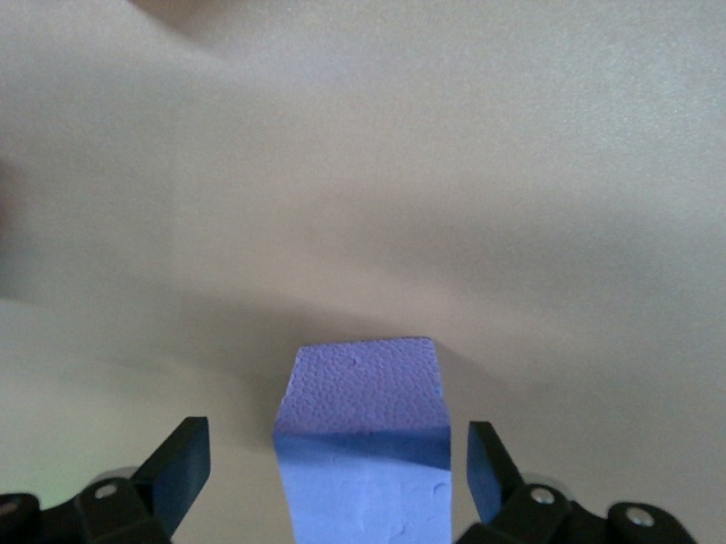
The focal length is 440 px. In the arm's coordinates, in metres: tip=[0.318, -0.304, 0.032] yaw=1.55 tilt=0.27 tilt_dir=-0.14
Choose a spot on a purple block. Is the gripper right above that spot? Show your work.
Purple block: at (361, 435)
Spot straight below the gripper: (339, 443)
Gap right in the image ≈ 0.010 m
Gap up in the image ≈ 0.017 m
Image right, in the arm's axes = (cos(yaw), sin(yaw)) = (cos(1.55), sin(1.55)) = (0.021, 1.000)
Image up, in the arm's axes = (-sin(yaw), cos(yaw)) = (-1.000, 0.021)
Move = gap right × image right + gap up × image up = 0.010 × (0.021, 1.000) + 0.017 × (-1.000, 0.021) = (-0.017, 0.010) m
Goal = tip + move = (0.318, -0.304) + (-0.017, 0.010) = (0.301, -0.294) m
Length of the move = √((-0.017)² + 0.010²) = 0.01972 m
Lined up (within 0.02 m)? 0.01972 < 0.02, so yes
